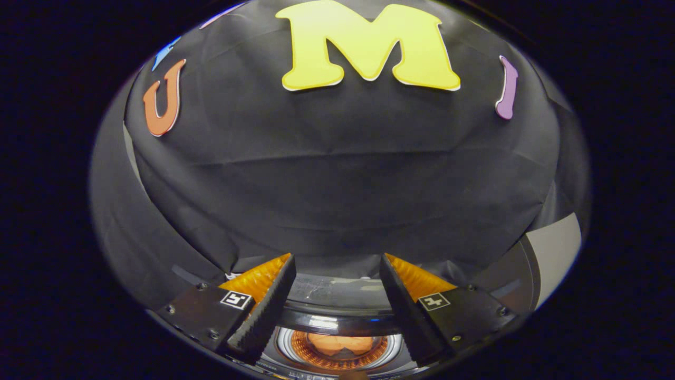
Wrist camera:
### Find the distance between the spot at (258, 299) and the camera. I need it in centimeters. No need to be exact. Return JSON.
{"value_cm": 7}

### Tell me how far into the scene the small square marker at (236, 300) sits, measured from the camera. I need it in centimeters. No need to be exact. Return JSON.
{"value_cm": 6}

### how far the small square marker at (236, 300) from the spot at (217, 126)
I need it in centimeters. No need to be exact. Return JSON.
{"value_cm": 45}

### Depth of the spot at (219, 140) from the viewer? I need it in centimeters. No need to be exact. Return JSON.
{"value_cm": 34}

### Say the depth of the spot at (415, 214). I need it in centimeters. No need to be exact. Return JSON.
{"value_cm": 58}

